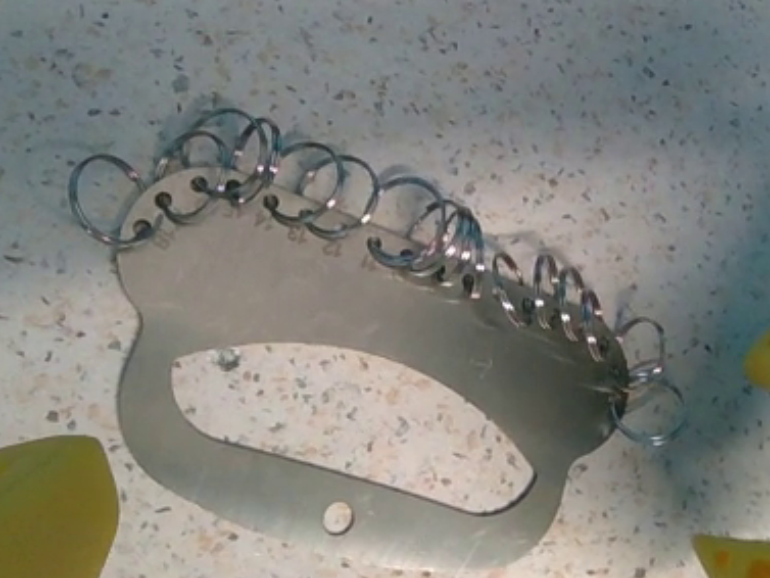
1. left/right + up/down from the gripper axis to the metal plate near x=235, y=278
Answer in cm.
left by 6.9, down by 4.0
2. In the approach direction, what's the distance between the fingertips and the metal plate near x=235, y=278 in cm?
10.3
